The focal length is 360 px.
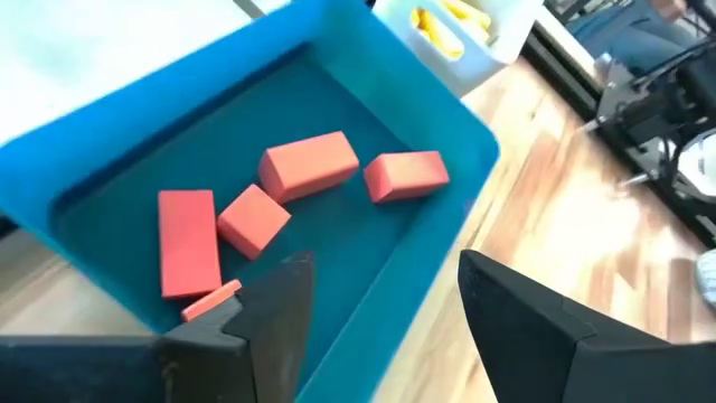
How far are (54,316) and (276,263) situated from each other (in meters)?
0.115

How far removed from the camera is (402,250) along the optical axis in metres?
0.279

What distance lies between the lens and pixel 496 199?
363mm

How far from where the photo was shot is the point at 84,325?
18.1 cm

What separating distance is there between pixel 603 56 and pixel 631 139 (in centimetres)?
18.8

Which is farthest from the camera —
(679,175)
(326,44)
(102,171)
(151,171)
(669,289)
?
(679,175)

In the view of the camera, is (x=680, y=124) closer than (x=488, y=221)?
No

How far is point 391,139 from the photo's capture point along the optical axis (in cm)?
32.5

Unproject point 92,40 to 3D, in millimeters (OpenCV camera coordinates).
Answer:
(-176, -108, 235)

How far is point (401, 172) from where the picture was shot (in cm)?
27.5

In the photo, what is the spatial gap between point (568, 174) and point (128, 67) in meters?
0.462

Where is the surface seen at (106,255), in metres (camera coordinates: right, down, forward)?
(-0.138, 0.028, 0.196)

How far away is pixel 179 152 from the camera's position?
0.234m

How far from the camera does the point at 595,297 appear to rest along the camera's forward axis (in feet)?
1.234

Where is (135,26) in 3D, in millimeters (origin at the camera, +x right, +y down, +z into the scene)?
(-158, -126, 253)

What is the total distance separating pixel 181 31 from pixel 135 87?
0.392 ft

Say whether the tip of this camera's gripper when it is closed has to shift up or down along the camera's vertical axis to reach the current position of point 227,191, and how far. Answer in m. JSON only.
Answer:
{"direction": "up", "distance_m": 0.028}

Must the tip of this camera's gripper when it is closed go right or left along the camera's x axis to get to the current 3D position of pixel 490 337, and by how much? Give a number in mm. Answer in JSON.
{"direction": "right", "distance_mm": 21}

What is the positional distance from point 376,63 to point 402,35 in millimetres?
62

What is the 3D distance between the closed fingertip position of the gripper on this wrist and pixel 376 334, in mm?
112

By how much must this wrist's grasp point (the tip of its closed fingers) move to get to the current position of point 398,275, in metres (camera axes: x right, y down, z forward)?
(0.016, 0.030, 0.140)

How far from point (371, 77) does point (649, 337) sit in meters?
0.283

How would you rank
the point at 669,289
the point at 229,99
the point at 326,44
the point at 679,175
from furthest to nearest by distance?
1. the point at 679,175
2. the point at 669,289
3. the point at 326,44
4. the point at 229,99

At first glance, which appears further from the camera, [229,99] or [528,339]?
[229,99]

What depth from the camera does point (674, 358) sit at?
0.042 metres

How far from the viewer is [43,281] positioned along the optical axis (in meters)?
0.180

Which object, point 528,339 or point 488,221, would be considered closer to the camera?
point 528,339
